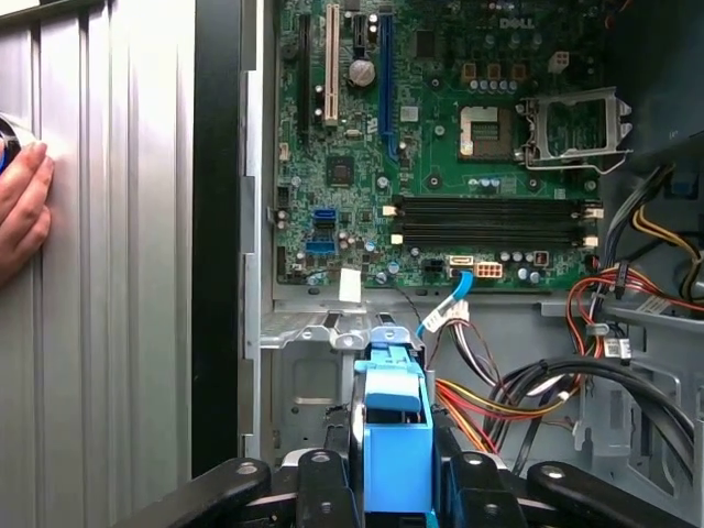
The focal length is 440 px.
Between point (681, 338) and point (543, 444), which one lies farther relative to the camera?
point (543, 444)

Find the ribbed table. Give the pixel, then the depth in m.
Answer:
(110, 331), 0.348 m

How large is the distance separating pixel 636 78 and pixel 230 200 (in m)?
0.29

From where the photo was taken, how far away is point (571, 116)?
323mm

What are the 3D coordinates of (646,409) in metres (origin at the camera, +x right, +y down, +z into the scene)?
(0.167, 0.080, 0.245)

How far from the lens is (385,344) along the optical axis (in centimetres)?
18.8

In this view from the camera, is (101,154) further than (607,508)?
Yes

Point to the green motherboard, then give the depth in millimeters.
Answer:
(440, 133), 328 millimeters

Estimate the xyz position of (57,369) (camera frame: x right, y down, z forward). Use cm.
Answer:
(-23.8, 8.1, 34.9)

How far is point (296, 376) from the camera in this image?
0.35m

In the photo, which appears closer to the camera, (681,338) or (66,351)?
(681,338)

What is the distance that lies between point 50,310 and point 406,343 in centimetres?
31.4

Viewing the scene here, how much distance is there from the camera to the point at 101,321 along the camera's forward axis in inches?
13.74

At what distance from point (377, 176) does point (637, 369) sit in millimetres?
220

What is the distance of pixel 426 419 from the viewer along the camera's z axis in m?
0.14

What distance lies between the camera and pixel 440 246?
329mm

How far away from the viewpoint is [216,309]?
17.5 centimetres

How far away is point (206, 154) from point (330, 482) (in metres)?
0.13

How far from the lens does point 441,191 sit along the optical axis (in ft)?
1.08
